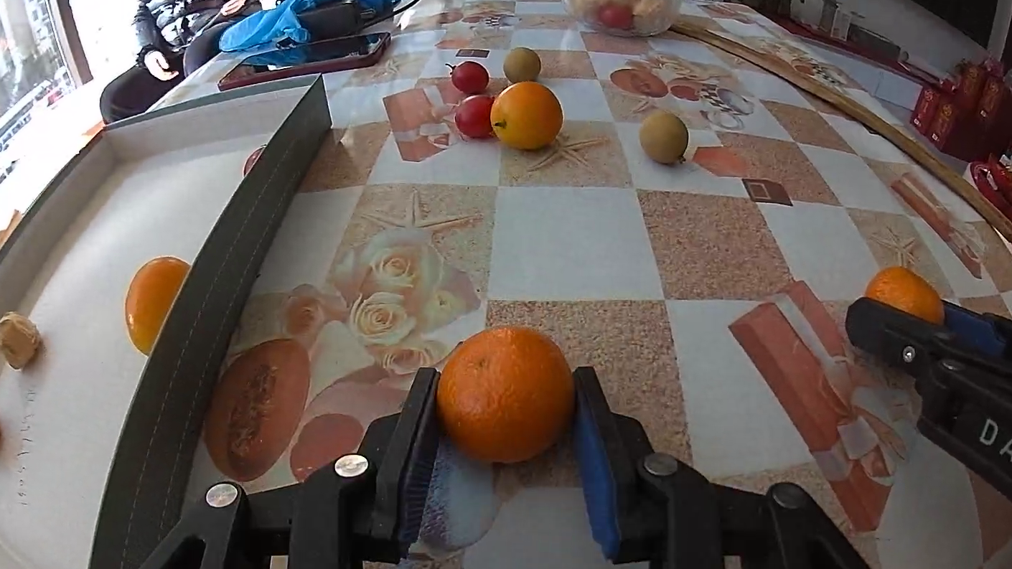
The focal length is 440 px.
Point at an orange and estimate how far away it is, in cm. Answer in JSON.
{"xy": [504, 399], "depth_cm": 9.7}
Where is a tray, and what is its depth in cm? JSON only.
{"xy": [129, 192], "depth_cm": 21.4}
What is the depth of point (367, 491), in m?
0.071
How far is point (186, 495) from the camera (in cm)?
10.0
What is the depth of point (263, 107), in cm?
23.4
